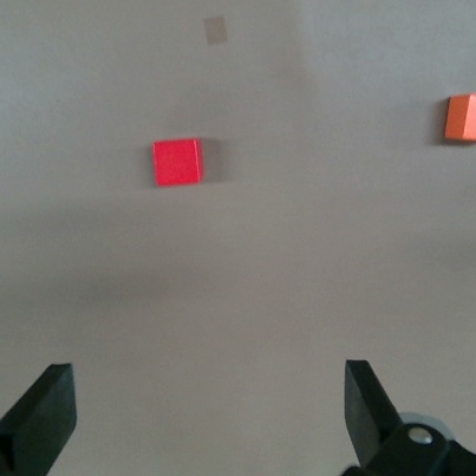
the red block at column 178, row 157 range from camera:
50 centimeters
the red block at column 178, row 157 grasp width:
5 centimeters
